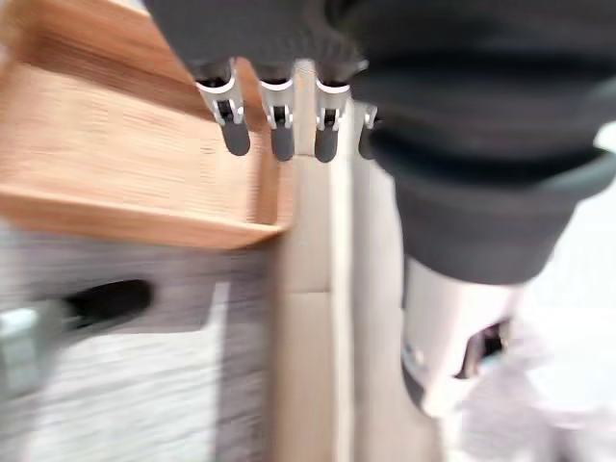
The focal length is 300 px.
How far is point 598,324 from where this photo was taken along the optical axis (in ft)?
0.727

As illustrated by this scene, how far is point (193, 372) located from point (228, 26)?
60.5cm

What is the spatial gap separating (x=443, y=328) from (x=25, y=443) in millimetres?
658

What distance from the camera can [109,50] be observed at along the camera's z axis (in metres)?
0.456

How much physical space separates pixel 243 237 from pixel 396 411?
11.43 inches

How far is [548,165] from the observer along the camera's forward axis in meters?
0.049

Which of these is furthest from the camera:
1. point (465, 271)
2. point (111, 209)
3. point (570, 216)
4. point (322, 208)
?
point (322, 208)

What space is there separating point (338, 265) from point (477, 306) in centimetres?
31.5

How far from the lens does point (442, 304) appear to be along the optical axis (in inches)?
4.41

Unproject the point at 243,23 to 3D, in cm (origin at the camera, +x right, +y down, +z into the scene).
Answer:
(-1.6, -5.3, 7.1)

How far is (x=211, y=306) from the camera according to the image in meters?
0.594

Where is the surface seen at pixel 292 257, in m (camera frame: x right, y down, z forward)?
(-0.030, 0.013, 0.418)

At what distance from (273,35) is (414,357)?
0.459 ft

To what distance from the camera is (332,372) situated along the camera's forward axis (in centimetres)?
39.4

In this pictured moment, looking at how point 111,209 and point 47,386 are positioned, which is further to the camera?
point 47,386

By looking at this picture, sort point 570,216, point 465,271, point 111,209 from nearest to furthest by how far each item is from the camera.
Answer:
point 570,216
point 465,271
point 111,209

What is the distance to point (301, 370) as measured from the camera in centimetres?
39.0

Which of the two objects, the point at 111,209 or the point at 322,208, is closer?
the point at 111,209

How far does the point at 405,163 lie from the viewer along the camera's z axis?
65 millimetres

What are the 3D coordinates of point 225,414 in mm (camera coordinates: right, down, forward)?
(-168, 319, 580)

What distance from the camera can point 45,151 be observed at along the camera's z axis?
43.0 cm

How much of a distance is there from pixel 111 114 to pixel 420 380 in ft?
1.830
